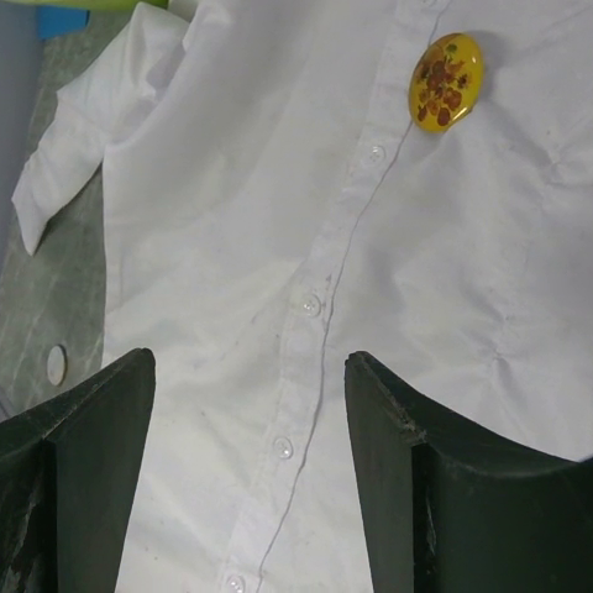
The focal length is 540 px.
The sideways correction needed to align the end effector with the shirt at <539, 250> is 12 cm right.
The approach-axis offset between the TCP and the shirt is 7 cm.
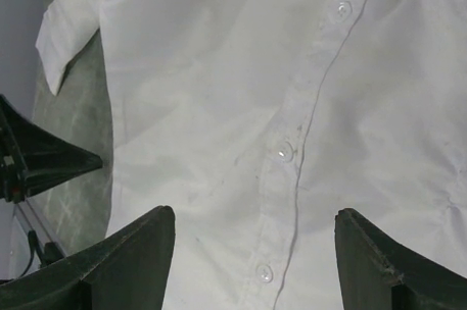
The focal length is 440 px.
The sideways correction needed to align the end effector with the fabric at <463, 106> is 9 cm right.
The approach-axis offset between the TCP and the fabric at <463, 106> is 7 cm.
